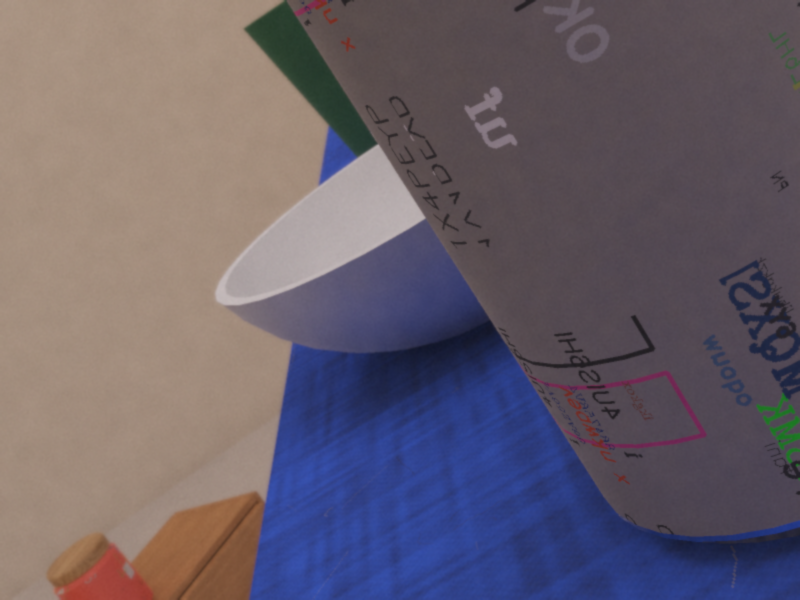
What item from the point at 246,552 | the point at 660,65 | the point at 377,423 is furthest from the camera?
the point at 246,552

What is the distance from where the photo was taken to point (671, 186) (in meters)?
0.130

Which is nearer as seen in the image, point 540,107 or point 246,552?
point 540,107

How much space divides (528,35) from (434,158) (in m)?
0.022

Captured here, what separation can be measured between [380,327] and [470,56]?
141 millimetres

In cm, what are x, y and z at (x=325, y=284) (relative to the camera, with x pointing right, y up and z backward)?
(-1.6, 0.3, -25.4)

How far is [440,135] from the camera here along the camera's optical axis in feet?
0.453

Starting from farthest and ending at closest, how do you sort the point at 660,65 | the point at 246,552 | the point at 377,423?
the point at 246,552, the point at 377,423, the point at 660,65

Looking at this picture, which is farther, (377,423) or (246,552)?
(246,552)

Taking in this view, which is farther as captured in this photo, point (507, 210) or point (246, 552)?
point (246, 552)

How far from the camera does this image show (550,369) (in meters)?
0.153

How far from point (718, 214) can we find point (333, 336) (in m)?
0.151

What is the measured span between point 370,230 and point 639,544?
0.194 m

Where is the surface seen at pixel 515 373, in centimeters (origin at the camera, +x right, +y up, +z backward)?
(2.4, -1.5, -24.8)

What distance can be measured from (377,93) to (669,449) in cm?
5.7

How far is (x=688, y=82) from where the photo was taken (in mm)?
126

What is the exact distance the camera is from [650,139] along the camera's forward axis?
0.421 ft

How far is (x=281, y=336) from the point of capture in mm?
284

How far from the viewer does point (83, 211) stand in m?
3.075

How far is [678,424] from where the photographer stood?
14.4 cm

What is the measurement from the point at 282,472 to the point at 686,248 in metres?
0.163

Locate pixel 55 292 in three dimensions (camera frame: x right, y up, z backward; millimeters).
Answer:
(-902, 20, -3097)

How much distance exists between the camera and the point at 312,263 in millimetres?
339
